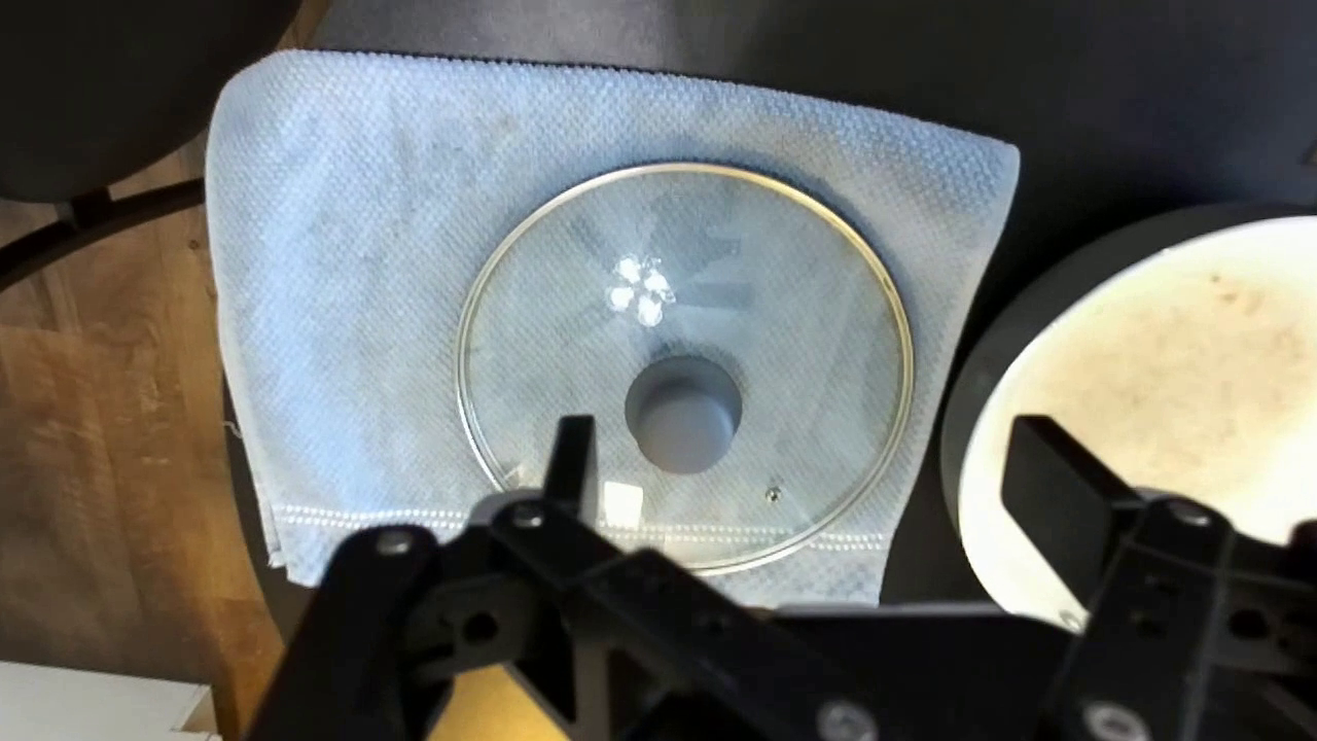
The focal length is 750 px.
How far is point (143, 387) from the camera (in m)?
1.382
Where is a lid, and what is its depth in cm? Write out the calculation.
Pixel: (683, 312)
Endpoints: (487, 263), (891, 451)
Span in the image = sqrt((891 - 487)^2 + (451 - 263)^2) = 446 px
Real span ≈ 25.9 cm
Distance from the camera = focal length * real span / span in the image = 750 * 25.9 / 446 = 43.6 cm
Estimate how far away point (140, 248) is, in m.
1.272
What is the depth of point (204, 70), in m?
0.774
